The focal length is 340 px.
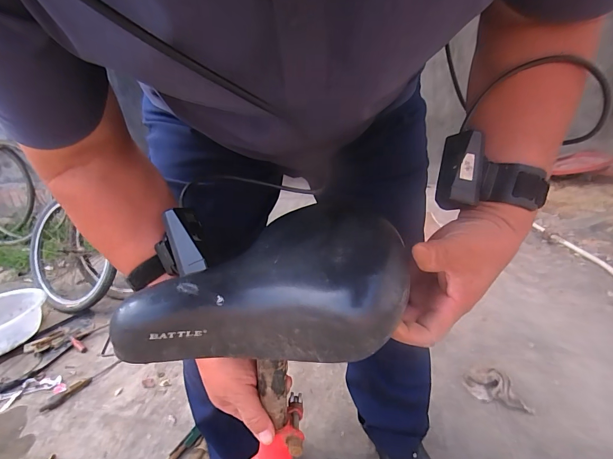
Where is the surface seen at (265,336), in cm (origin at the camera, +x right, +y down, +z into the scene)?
(-3.1, 8.2, 25.3)

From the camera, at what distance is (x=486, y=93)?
1.018 ft

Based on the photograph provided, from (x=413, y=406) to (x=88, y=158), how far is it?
0.636 metres

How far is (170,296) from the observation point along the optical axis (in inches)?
9.67

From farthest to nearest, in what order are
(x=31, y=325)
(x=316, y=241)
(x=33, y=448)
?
1. (x=31, y=325)
2. (x=33, y=448)
3. (x=316, y=241)

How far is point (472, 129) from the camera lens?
312 millimetres

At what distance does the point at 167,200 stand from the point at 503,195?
1.051 feet

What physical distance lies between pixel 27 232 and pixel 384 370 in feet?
7.297

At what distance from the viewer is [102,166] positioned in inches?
11.79

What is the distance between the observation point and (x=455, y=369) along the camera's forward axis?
88.3cm

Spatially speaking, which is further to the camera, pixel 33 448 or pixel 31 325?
pixel 31 325

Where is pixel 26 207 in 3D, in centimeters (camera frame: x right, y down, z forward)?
(-165.4, -12.7, 194.0)

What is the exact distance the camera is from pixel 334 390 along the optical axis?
34.32 inches

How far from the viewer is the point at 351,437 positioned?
2.471 feet

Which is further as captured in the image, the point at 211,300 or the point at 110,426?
the point at 110,426

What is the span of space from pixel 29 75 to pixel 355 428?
0.843 metres

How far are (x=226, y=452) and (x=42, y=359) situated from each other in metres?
0.841

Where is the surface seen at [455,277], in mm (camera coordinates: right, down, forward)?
(124, 40, 285)

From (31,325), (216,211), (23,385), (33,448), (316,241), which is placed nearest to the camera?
(316,241)

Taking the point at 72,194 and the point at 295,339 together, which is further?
the point at 72,194

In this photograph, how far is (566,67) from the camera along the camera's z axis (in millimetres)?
293

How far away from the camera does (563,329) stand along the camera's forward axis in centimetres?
102.0

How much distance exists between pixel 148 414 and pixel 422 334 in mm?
827
